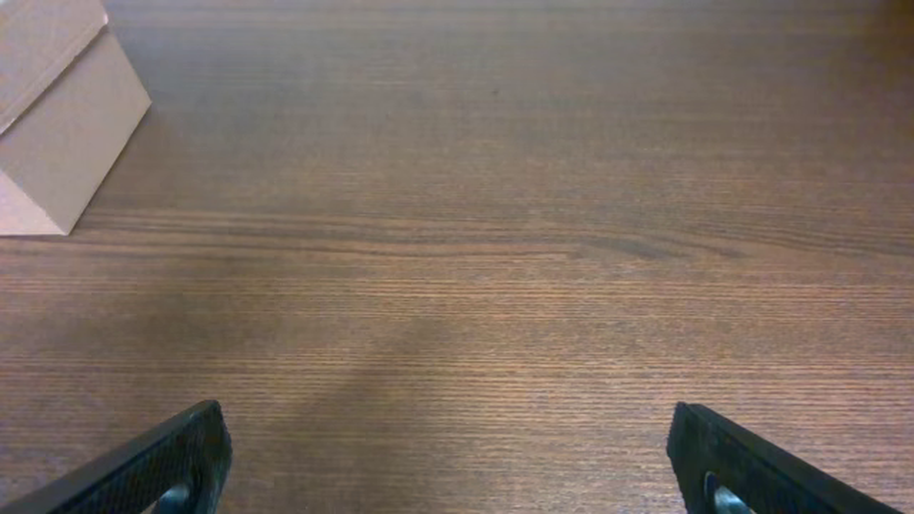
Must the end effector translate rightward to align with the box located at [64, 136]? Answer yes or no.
No.

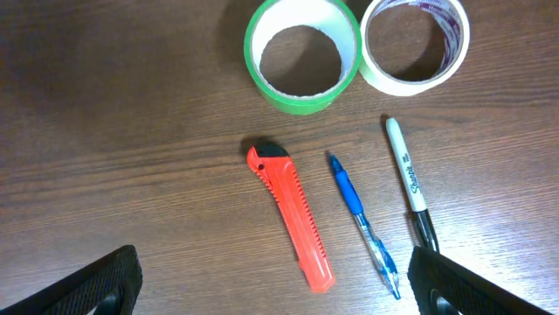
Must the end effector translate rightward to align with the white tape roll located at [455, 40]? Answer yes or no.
Yes.

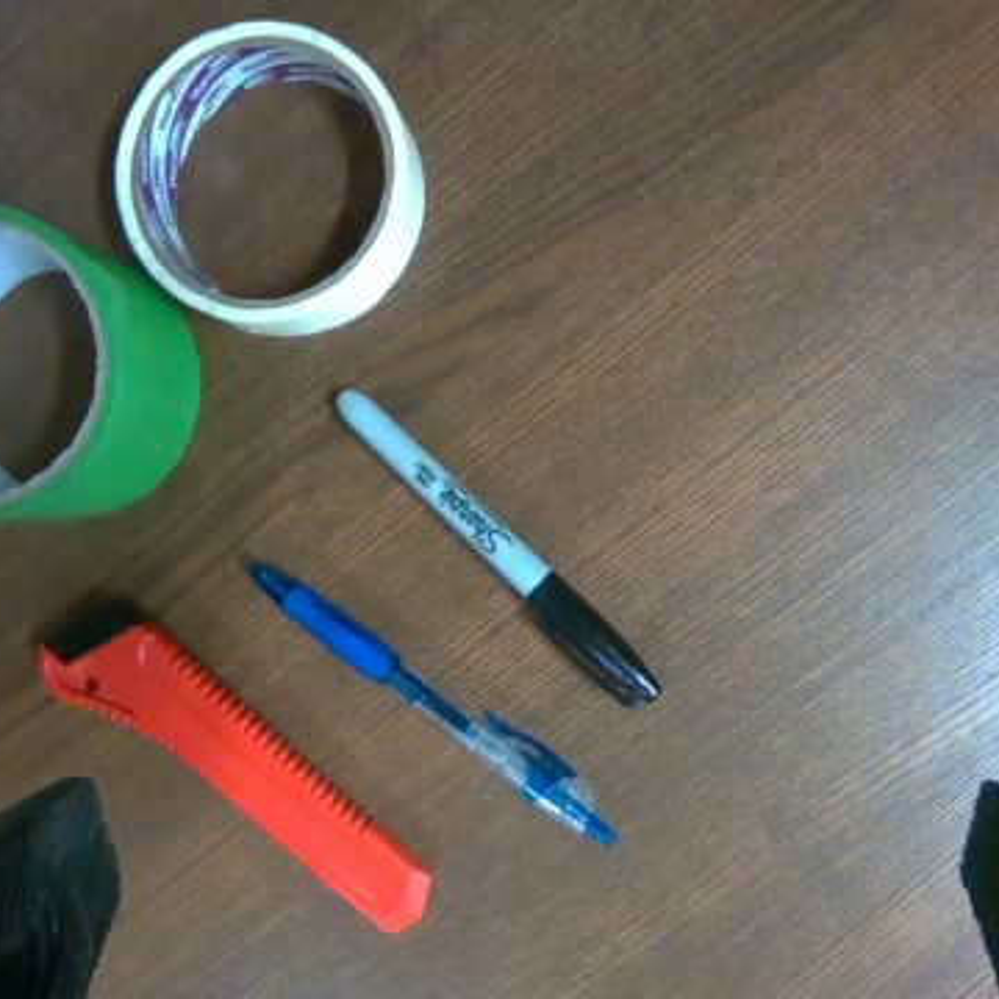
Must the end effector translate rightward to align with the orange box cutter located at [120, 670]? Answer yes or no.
No.

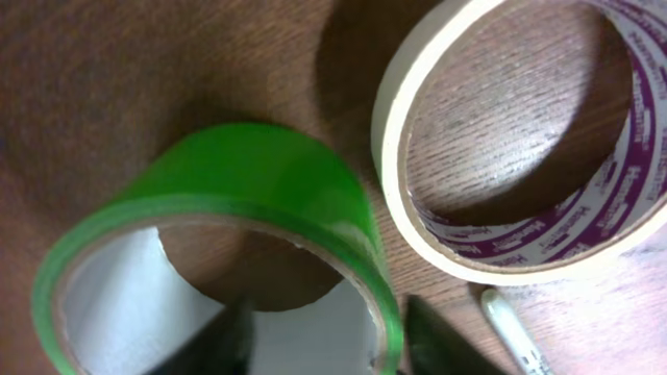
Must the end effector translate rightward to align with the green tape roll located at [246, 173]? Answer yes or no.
No.

